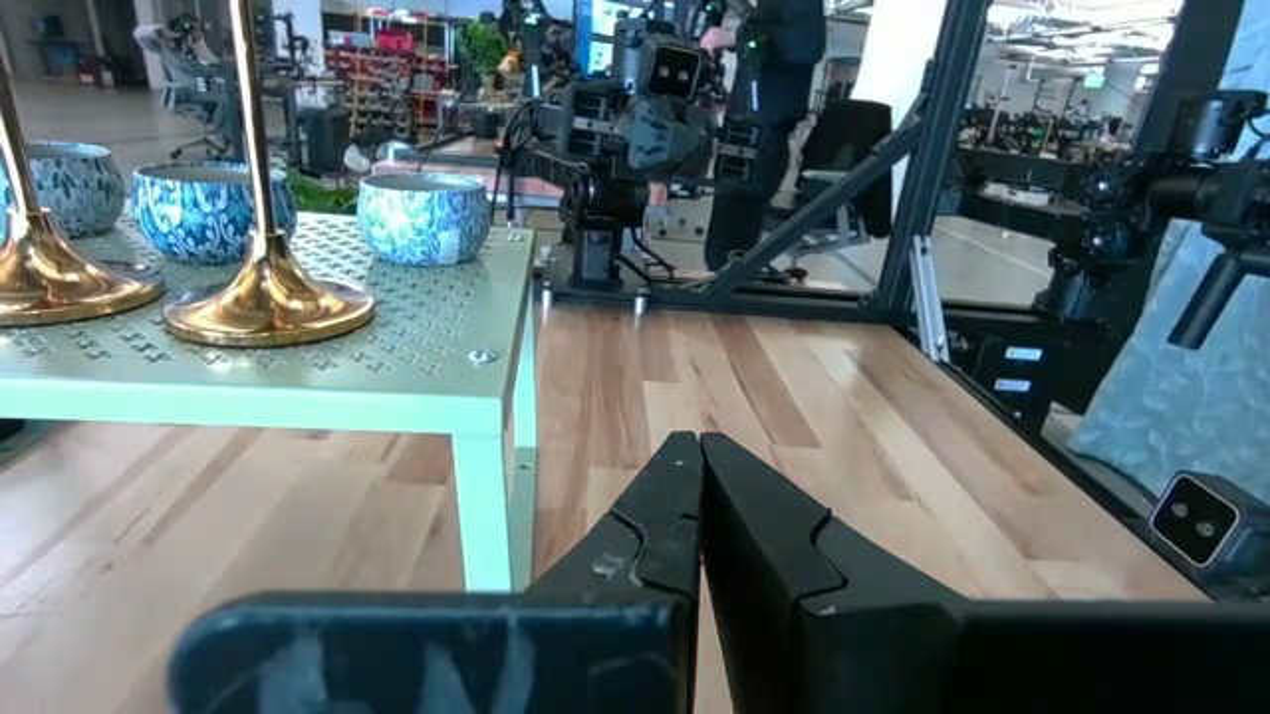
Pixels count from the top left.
If I want a cropped picture showing the round patterned cup located at 421,209 without the low round cup located at 76,177, should I cut from the right or left side? Answer in JSON.
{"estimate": "left"}

Which way, right or left in the camera's view, would the round patterned cup located at 421,209 move if kicked on the side turned away from the low round cup located at 76,177? Answer in JSON.
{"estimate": "left"}

